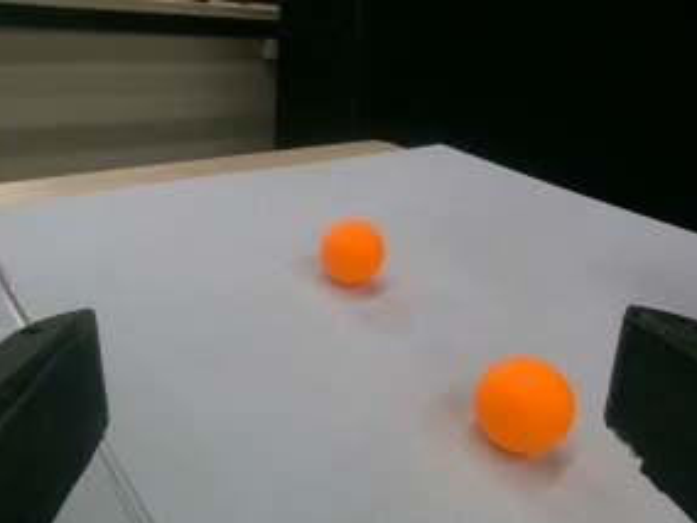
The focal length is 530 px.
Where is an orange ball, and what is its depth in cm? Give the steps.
Location: (523, 394)
Edge pixels: (503, 362), (546, 448)
Span in the image = √((546 - 503)² + (448 - 362)²) = 96 px
Real span ≈ 3.7 cm
Distance from the camera = focal length × real span / span in the image = 530 × 3.7 / 96 = 20.4 cm
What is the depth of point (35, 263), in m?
0.316
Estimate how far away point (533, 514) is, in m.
0.202
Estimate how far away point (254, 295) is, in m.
0.316
